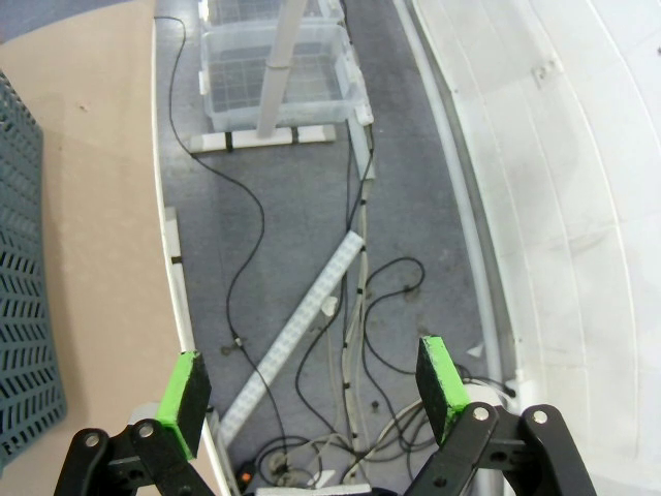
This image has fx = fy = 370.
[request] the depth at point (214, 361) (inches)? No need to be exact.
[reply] about 44 inches
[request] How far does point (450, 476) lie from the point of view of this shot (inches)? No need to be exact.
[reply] about 3 inches
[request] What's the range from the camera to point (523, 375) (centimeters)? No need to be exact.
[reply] about 121 centimeters
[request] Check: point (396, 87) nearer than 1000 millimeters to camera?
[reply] no
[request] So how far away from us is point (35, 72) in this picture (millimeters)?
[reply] about 275 millimeters
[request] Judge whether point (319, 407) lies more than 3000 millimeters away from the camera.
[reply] no
